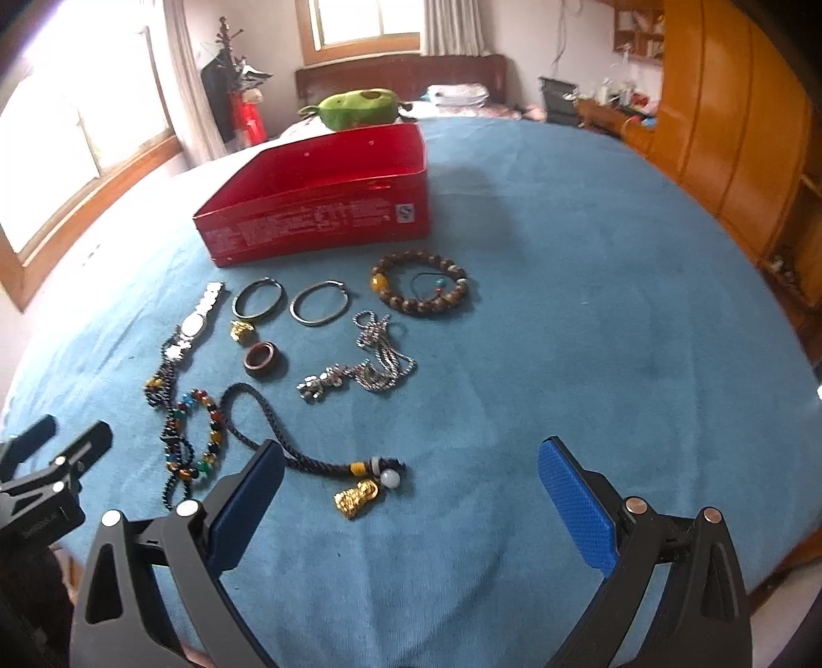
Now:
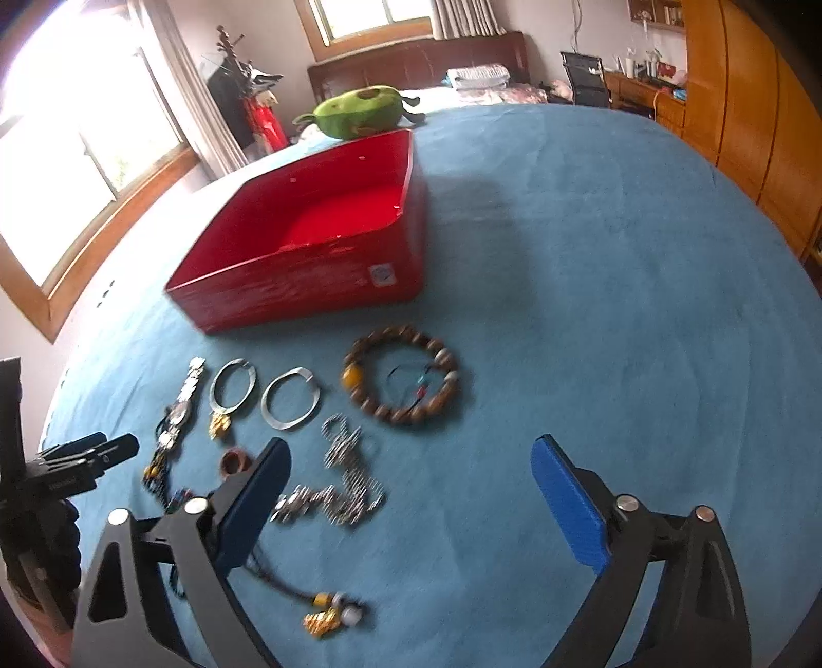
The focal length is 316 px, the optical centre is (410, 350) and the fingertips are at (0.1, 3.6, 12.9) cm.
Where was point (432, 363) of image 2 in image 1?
[446, 272]
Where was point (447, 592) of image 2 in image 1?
[481, 440]
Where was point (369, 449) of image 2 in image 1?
[397, 332]
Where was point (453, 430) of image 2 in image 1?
[467, 317]
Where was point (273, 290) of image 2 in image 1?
[305, 220]
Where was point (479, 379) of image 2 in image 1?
[482, 286]
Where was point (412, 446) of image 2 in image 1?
[434, 329]
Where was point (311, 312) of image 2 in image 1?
[335, 243]
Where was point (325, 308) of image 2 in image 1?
[349, 239]
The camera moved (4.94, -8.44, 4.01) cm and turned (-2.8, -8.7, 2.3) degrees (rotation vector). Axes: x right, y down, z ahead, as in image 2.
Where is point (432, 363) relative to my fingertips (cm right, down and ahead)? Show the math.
Same point in image 1: (446, 272)
Lens distortion: small
With the camera's turn undone = (446, 272) rotated by (2.8, 8.7, -2.3) degrees = (493, 250)
Shift in y = 250 − 363 = -113 px
Pixels from centre = 250 − 350 = -100 px
Depth = (focal length × move down − pixels from centre × move ahead) / shift = (316 × (-8.44) − (-100) × 4.01) / (-113) = (-2667.04 − (-401)) / (-113) = -2266.04 / (-113) = 20.1 cm
Right of the camera = (x − centre x) × depth / focal length = (432 − 410) × 20.1 / 316 = 1.4 cm
Down from the camera = (y − centre y) × depth / focal length = (363 − 350) × 20.1 / 316 = 0.8 cm
From the fingertips = (right, down, depth) − fingertips = (1.4, 0.8, 20.1) − (0.1, 3.6, 12.9) = (1.3, -2.8, 7.2) cm
Between the fingers? no
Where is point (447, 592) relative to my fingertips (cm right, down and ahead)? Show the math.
Same point in image 1: (481, 440)
Lens distortion: too large to triangulate
Estimated depth ≈ 12.8 cm
Right of the camera ≈ 1.9 cm
Down from the camera ≈ 12.6 cm
From the fingertips = (right, down, depth) − fingertips = (1.9, 12.6, 12.8) − (0.1, 3.6, 12.9) = (1.8, 9.0, -0.1) cm
Between the fingers? no
